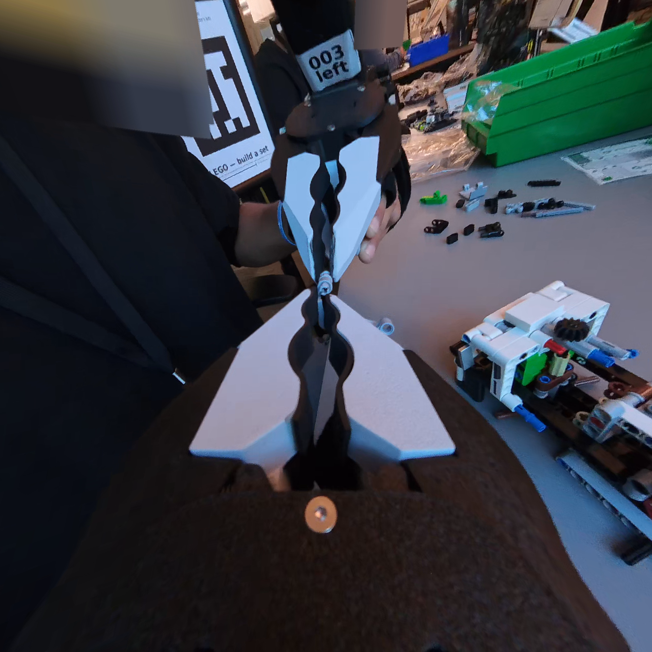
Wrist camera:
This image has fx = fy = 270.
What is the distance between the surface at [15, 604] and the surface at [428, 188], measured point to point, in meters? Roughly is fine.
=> The 3D distance between the surface at [15, 604] and the surface at [428, 188] comes to 0.64 meters.
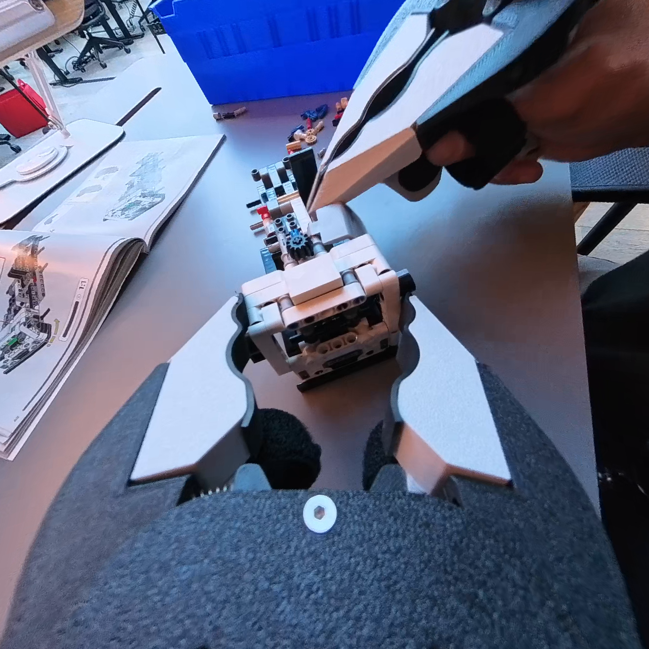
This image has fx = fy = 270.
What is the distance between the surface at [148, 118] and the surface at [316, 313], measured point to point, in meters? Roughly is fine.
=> The 3D distance between the surface at [148, 118] and the surface at [316, 313] comes to 0.52 meters.
